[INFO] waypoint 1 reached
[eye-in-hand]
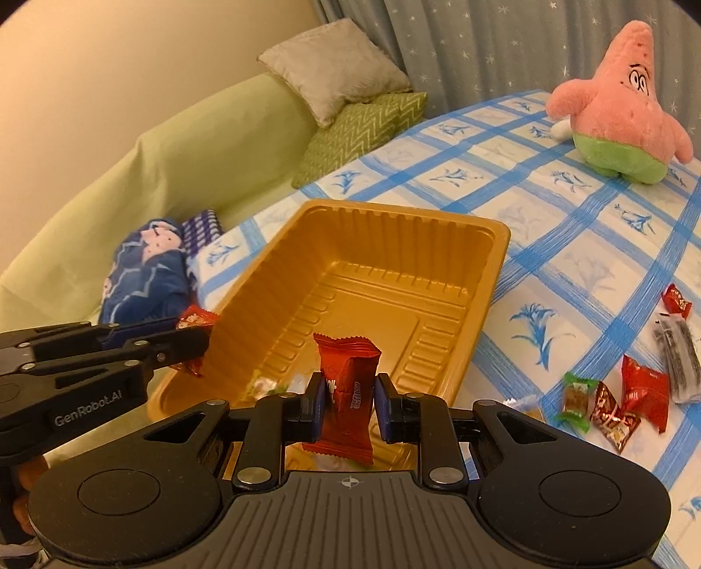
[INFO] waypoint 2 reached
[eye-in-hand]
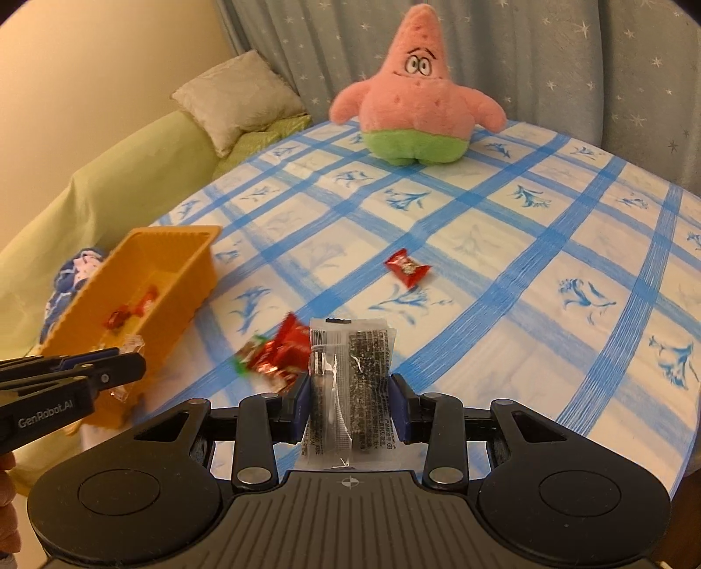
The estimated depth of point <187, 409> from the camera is 80 millimeters.
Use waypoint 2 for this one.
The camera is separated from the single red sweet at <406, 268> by 297 millimeters.
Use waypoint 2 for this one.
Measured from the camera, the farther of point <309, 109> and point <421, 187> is point <309, 109>.
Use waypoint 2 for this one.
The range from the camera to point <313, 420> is 131 millimeters.
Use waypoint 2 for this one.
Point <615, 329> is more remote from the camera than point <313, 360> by 63 millimeters.
